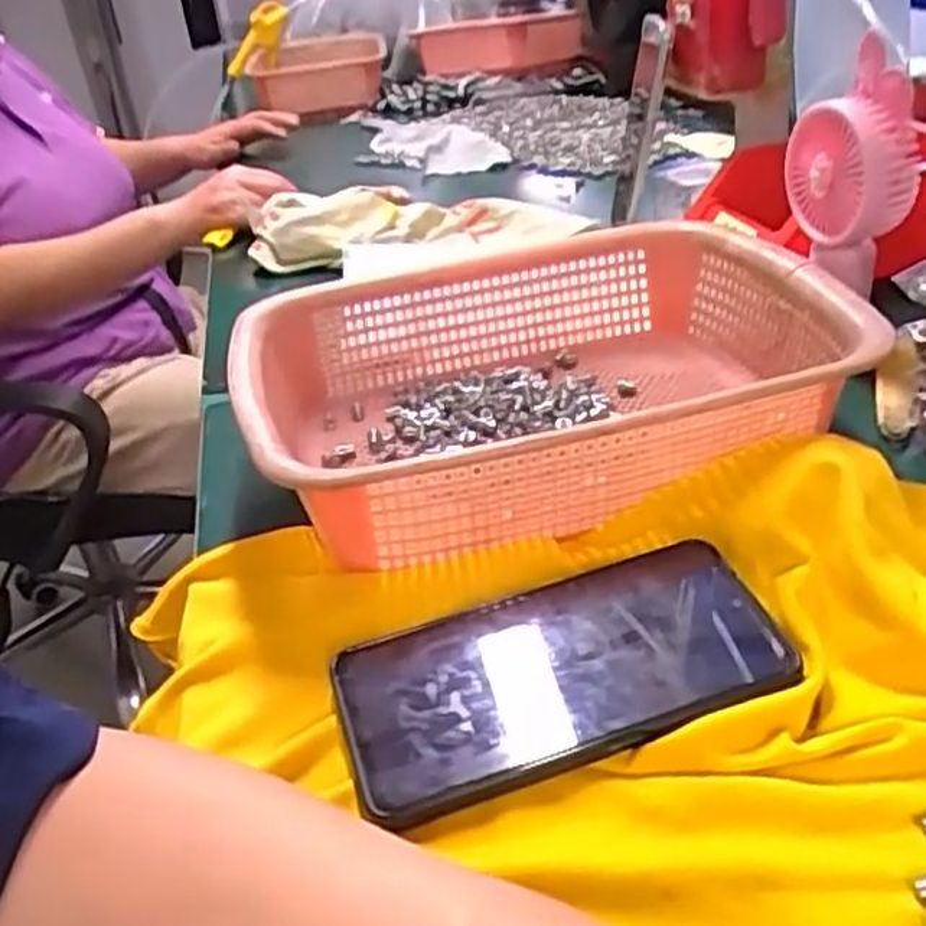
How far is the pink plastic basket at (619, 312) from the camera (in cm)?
46.9
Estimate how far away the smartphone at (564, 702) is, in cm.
34.3
